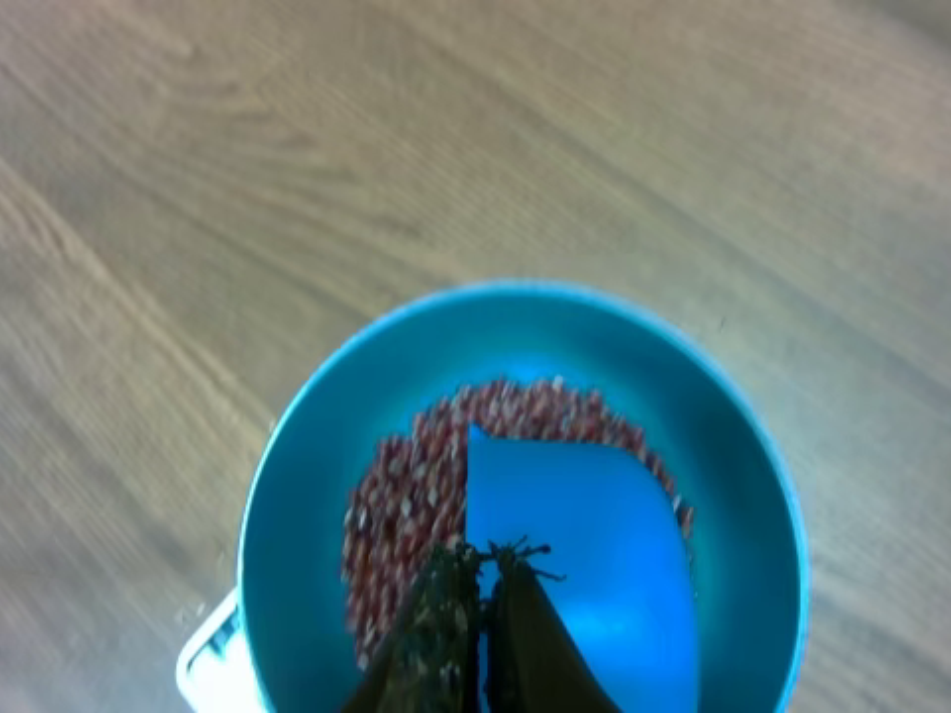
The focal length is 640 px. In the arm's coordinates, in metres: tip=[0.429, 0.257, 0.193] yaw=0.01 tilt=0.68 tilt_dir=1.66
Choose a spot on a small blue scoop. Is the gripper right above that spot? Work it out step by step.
Small blue scoop: at (571, 496)
Spot straight below the gripper: (526, 541)
Error right in the picture ≈ 0.014 m
Error up in the picture ≈ 0.015 m
Picture right, in the arm's axes = (cos(yaw), sin(yaw)) = (cos(0.01), sin(0.01)) = (1.000, 0.010)
Picture up, in the arm's axes = (-sin(yaw), cos(yaw)) = (-0.010, 1.000)
Move = error right × picture right + error up × picture up = 0.014 × (1.000, 0.010) + 0.015 × (-0.010, 1.000) = (0.014, 0.015) m
Target = tip + move = (0.429, 0.257) + (0.014, 0.015) = (0.443, 0.272) m
Distance to move = √(0.014² + 0.015²) = 0.021 m
Lined up (within 0.02 m)? 0.021 ≥ 0.02, so no
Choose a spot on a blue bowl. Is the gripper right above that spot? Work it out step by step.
Blue bowl: at (520, 329)
Spot straight below the gripper: (526, 541)
Error right in the picture ≈ 0.001 m
Error up in the picture ≈ 0.076 m
Picture right, in the arm's axes = (cos(yaw), sin(yaw)) = (cos(0.01), sin(0.01)) = (1.000, 0.010)
Picture up, in the arm's axes = (-sin(yaw), cos(yaw)) = (-0.010, 1.000)
Move = error right × picture right + error up × picture up = 0.001 × (1.000, 0.010) + 0.076 × (-0.010, 1.000) = (0.000, 0.076) m
Target = tip + move = (0.429, 0.257) + (0.000, 0.076) = (0.429, 0.333) m
Distance to move = √(0.000² + 0.076²) = 0.076 m
Lined up (within 0.02 m)? 0.076 ≥ 0.02, so no
